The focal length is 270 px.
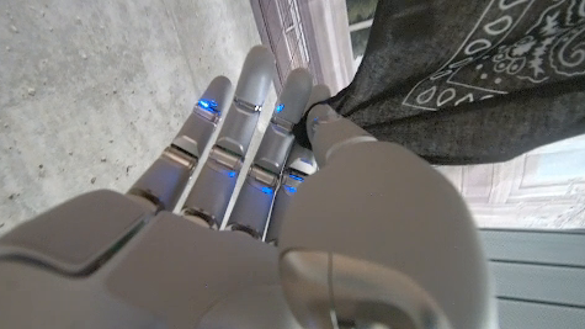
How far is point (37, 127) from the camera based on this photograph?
0.290 m

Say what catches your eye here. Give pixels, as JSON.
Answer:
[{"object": "dark cloth", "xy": [489, 72]}]

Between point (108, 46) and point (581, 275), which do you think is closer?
point (108, 46)

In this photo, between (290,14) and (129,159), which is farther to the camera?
(290,14)

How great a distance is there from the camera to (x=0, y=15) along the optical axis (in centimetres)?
26.0

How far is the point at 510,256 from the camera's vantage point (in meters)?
1.437

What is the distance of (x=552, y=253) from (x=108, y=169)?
187.2cm

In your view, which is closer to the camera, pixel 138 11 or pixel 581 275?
pixel 138 11

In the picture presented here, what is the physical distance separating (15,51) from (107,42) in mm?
119

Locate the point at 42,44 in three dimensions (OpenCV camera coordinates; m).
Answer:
(-0.289, -0.127, 0.296)

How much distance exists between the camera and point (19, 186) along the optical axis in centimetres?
27.2

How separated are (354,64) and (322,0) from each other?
0.151 meters

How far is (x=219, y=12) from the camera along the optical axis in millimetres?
662

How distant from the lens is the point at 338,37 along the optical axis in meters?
0.643

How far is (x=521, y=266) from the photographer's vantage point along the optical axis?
138.7 cm

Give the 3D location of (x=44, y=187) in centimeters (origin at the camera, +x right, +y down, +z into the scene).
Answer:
(-28.6, 2.5, 29.4)

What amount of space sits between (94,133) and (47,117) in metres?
0.057

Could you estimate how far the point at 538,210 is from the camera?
0.682 metres
